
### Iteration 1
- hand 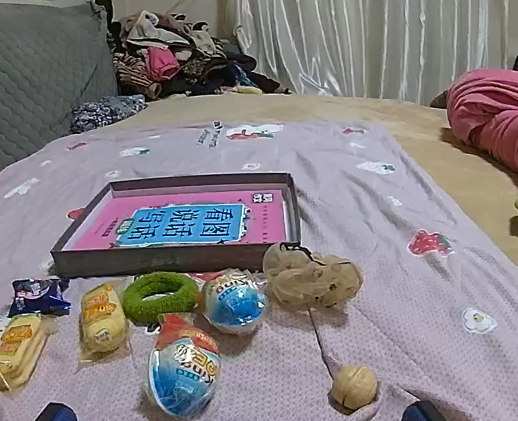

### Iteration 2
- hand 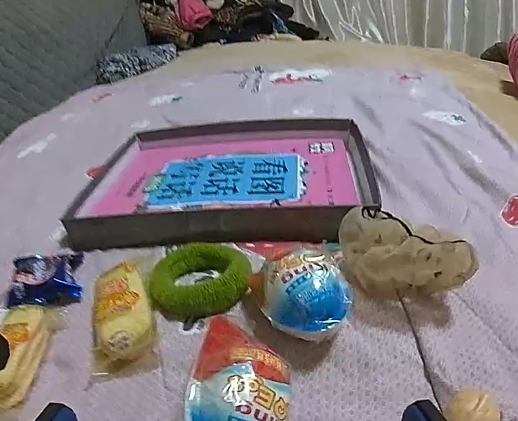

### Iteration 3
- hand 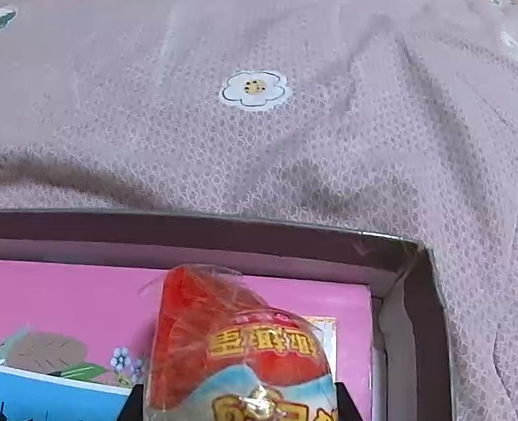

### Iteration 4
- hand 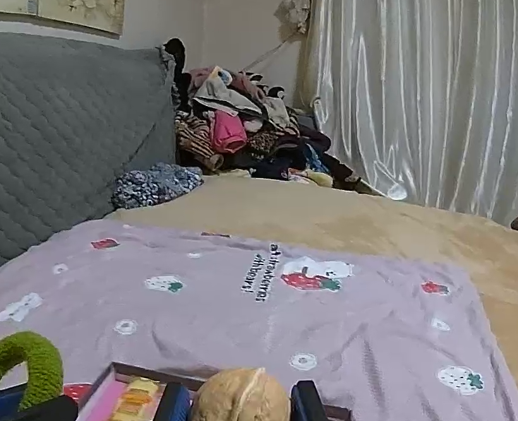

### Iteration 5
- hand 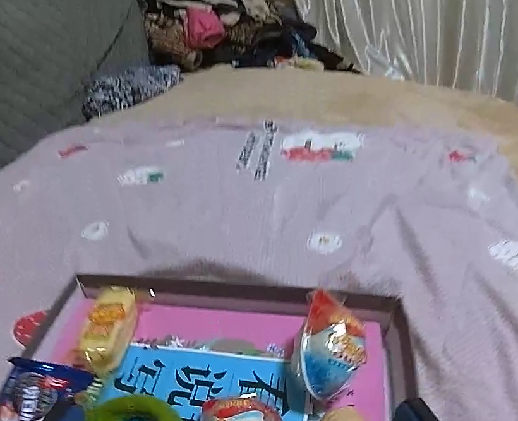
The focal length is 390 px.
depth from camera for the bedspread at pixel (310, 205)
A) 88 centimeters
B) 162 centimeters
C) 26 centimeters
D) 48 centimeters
D
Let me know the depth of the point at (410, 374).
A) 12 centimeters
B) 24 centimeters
B
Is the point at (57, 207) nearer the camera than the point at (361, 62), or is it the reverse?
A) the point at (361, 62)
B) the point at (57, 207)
B
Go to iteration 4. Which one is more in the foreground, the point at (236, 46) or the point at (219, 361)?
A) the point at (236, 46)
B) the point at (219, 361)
B
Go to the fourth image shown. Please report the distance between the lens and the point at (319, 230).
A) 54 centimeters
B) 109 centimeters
B
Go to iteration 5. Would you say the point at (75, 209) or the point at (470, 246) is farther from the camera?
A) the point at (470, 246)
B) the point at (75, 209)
B
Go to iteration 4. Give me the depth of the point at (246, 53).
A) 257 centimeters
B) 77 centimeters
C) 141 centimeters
A
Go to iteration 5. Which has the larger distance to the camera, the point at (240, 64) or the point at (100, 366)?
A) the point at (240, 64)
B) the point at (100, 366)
A
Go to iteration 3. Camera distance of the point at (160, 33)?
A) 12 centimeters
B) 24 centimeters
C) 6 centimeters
B
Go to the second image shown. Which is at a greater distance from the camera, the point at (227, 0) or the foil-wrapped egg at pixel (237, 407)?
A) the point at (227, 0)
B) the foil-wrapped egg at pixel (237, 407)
A
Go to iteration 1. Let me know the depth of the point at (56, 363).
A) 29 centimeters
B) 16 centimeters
A
